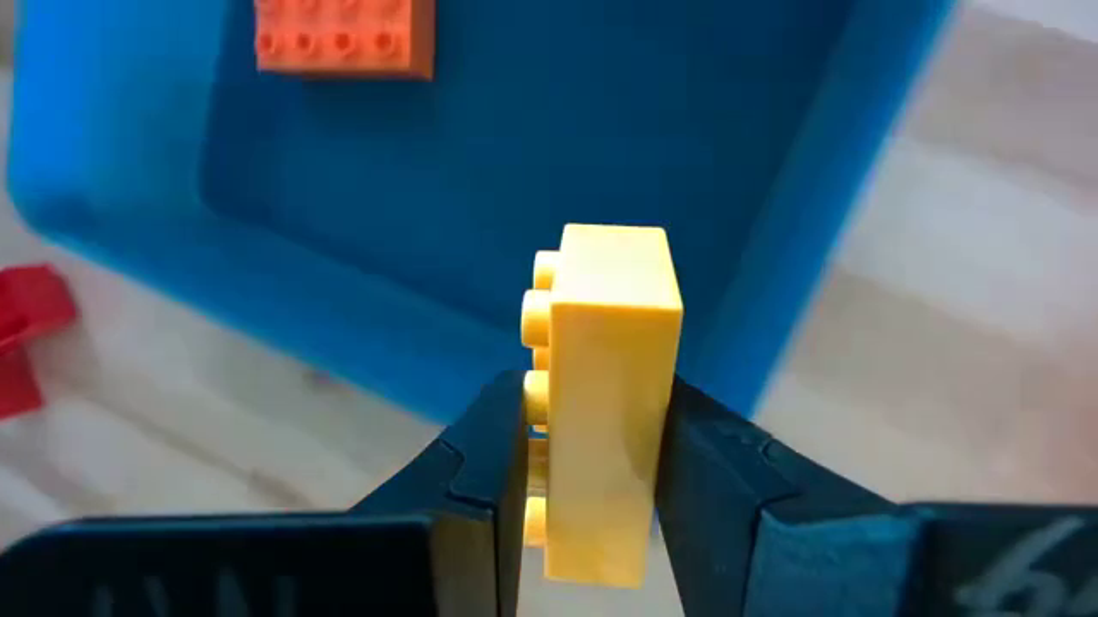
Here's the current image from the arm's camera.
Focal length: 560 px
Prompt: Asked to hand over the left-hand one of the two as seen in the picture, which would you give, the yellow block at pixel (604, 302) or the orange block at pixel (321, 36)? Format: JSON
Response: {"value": "the orange block"}

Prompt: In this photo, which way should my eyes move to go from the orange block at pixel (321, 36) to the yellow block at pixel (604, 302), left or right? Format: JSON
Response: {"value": "right"}

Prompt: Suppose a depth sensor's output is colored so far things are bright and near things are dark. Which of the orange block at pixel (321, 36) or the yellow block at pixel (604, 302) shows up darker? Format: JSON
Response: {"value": "the yellow block"}

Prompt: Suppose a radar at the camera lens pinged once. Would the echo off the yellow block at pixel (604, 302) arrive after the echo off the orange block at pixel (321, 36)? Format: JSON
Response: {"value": "no"}

